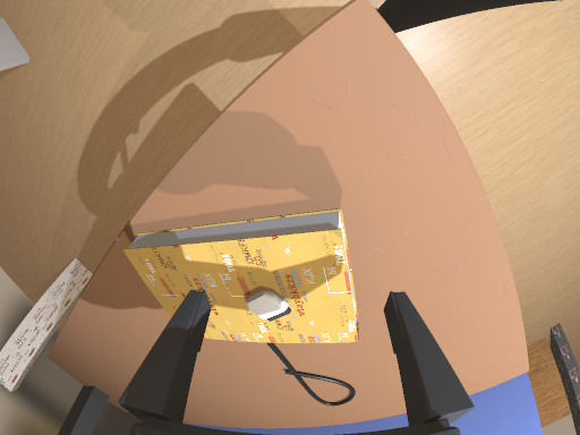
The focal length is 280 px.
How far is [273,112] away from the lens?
0.520ft

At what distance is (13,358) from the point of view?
3.176 ft

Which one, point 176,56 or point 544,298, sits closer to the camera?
point 176,56

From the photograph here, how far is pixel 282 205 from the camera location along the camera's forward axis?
7.63 inches

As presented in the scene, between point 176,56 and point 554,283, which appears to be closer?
point 176,56

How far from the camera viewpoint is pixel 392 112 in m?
0.146

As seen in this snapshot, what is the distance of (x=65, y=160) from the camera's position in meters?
1.198

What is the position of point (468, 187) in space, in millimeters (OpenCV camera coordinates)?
(119, -20, 161)

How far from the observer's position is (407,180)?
167 mm

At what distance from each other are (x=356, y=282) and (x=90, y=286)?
35.8 centimetres

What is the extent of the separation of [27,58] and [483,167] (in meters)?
2.225

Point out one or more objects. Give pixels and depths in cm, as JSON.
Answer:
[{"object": "book", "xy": [255, 266], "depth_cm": 19.7}, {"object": "plug", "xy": [267, 305], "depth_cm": 20.6}]

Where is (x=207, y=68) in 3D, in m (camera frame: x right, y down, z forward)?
(-0.289, -0.524, 0.863)

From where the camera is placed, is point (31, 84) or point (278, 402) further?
point (31, 84)

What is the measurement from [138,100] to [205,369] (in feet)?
3.406

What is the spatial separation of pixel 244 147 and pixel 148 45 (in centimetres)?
102.3

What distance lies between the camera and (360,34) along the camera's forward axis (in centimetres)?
12.5

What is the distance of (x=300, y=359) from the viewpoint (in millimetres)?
312
